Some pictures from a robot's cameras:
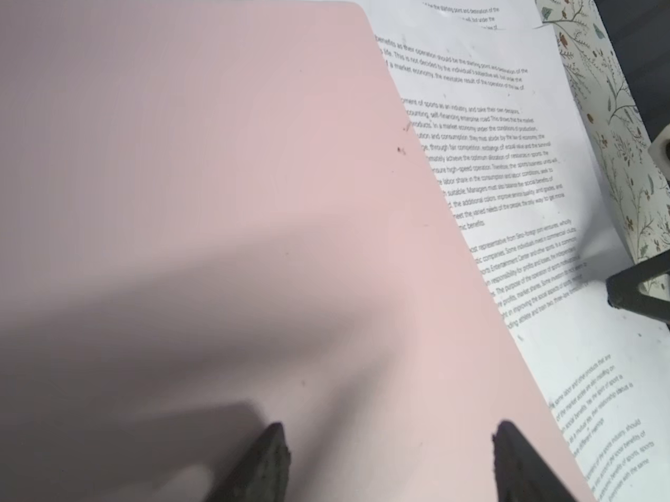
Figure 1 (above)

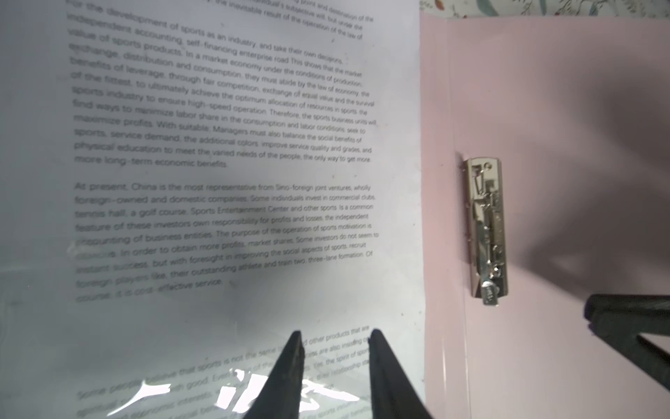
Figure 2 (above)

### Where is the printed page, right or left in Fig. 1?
Right.

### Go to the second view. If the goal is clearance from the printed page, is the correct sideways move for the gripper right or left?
Right.

